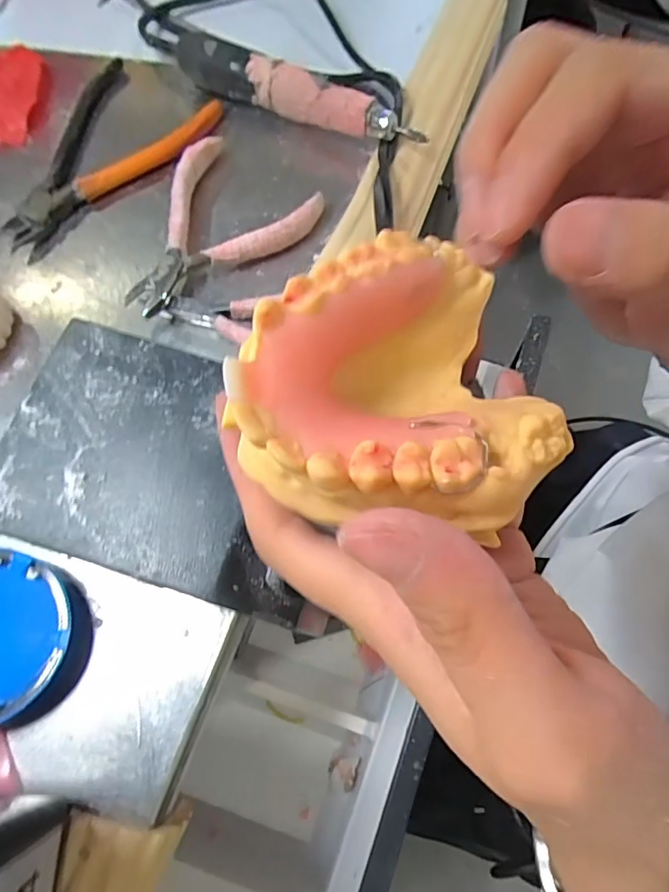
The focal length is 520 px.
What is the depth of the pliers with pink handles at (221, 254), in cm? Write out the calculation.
Endpoints: (219, 136), (124, 305)
True span ≈ 11.2 cm
Span in the image = √((219 − 124)² + (305 − 136)²) = 194 px
Distance from the camera = focal length × true span ÷ span in the image = 520 × 11.2 ÷ 194 = 30.0 cm
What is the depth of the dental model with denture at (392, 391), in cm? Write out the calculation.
Endpoints: (222, 419), (566, 419)
True span ≈ 7.8 cm
Span in the image = 566 − 222 = 344 px
Distance from the camera = focal length × true span ÷ span in the image = 520 × 7.8 ÷ 344 = 11.8 cm
